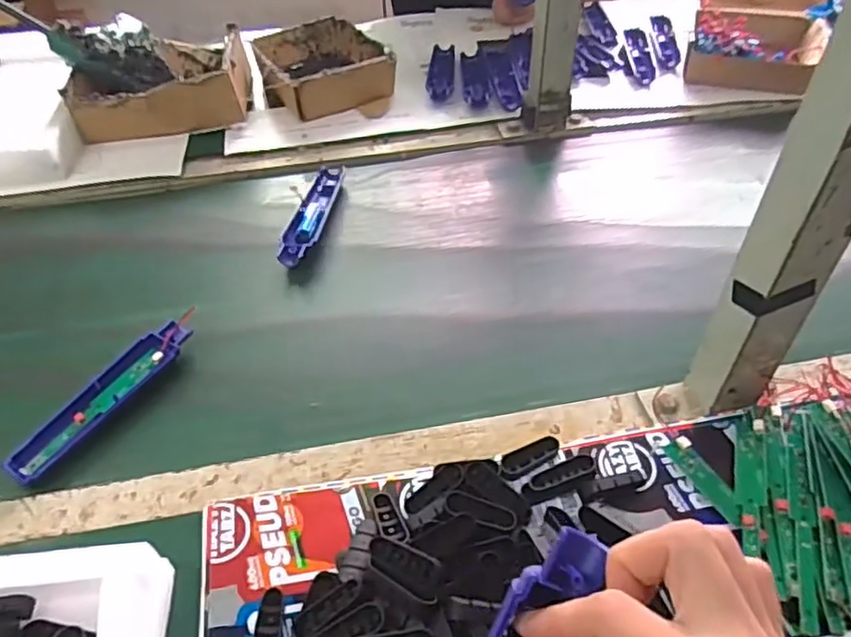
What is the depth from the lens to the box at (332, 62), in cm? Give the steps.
Edge pixels: (257, 61), (396, 61)
Physical span across the line of sight ≈ 19.6 cm
Apparent span = 396 - 257 = 139 px
Focal length ≈ 640 px
Distance = focal length · physical span / apparent span = 640 · 19.6 / 139 = 90.2 cm
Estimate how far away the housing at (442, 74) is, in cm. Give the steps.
Edge pixels: (437, 44), (435, 102)
Physical span across the line of sight ≈ 8.3 cm
Apparent span = √((437 - 435)² + (102 - 44)²) = 58 px
Distance = focal length · physical span / apparent span = 640 · 8.3 / 58 = 91.6 cm
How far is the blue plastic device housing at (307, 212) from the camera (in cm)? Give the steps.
Edge pixels: (340, 167), (285, 267)
Physical span across the line of sight ≈ 12.5 cm
Apparent span = √((340 - 285)² + (267 - 167)²) = 114 px
Distance = focal length · physical span / apparent span = 640 · 12.5 / 114 = 70.2 cm
